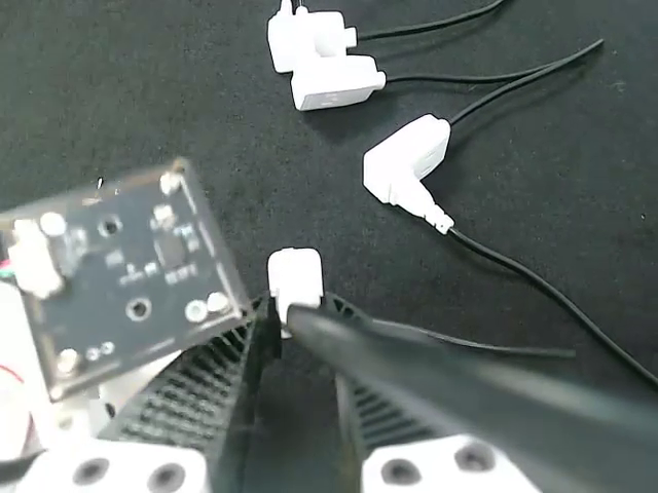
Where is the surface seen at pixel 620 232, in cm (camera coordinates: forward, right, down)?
(24.0, 15.2, -0.4)

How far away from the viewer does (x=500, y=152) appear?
26.5cm

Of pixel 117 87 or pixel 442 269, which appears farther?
pixel 117 87

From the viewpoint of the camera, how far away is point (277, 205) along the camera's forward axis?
0.878 ft

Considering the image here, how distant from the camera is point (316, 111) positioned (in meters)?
0.29

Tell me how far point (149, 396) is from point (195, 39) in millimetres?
295

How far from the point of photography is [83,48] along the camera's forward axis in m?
0.34

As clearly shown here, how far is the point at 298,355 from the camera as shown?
0.23 meters

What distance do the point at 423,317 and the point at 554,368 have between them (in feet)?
0.21

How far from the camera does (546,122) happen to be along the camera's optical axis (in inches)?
10.62

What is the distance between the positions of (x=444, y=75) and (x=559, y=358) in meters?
0.17

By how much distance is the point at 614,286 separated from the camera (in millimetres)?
231

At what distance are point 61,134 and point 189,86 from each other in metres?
0.09

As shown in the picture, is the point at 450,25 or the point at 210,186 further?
the point at 450,25

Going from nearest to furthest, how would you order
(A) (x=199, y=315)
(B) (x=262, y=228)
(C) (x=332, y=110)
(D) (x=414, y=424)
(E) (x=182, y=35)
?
1. (D) (x=414, y=424)
2. (A) (x=199, y=315)
3. (B) (x=262, y=228)
4. (C) (x=332, y=110)
5. (E) (x=182, y=35)

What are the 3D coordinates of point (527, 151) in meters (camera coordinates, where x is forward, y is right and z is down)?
(0.264, 0.115, -0.050)

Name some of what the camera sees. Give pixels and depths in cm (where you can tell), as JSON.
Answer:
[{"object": "thin black cable", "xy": [473, 342]}, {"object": "small white plug", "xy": [295, 278]}, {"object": "angled white plug", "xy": [406, 158], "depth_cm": 24.8}]

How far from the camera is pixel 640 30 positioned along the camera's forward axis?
0.29 meters
